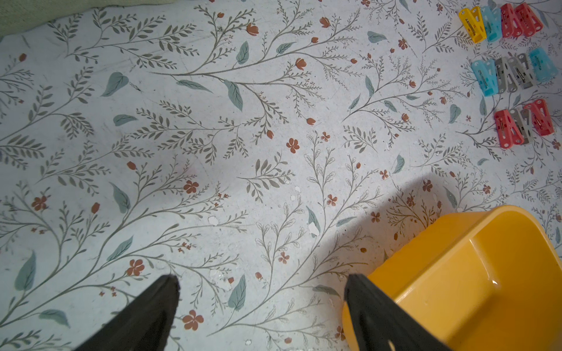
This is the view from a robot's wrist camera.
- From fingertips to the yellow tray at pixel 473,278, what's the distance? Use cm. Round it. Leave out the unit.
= 34
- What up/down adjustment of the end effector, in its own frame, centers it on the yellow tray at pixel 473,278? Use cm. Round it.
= down by 16
